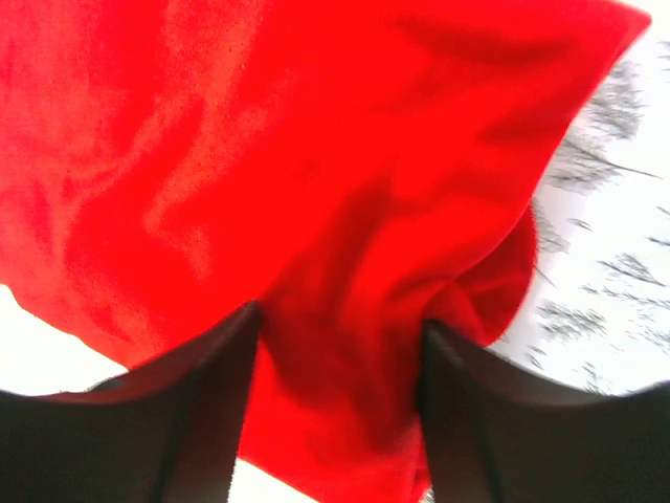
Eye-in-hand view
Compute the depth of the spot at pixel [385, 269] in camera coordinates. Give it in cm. about 12.1 cm
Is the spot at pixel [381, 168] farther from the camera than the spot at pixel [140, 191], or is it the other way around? the spot at pixel [140, 191]
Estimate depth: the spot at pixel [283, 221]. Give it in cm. about 13.5 cm
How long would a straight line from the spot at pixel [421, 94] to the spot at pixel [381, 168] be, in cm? about 2.3 cm
